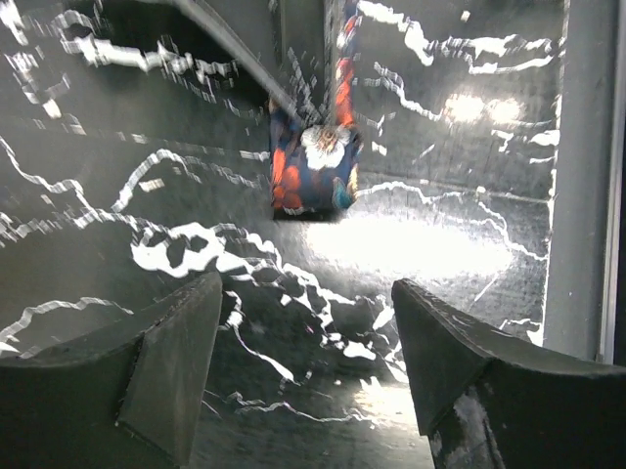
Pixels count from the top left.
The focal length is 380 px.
Question: Under 40 millimetres from my fingertips to the fabric at (314, 158)? Yes or no?
Answer: No.

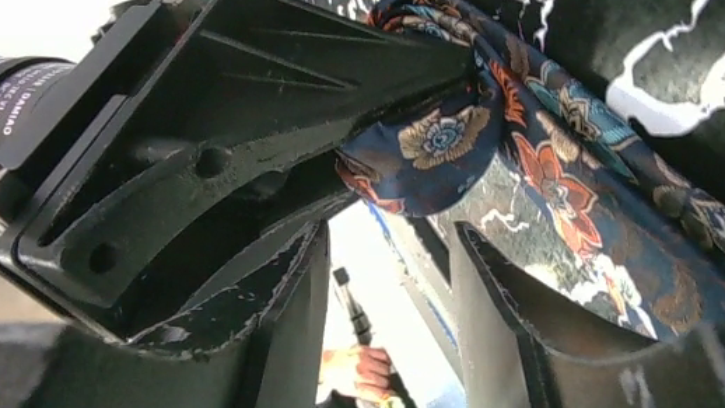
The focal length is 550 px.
Question: Under 53 millimetres from my fingertips to the dark blue flowered fabric necktie at (696, 264)? Yes or no?
Answer: No.

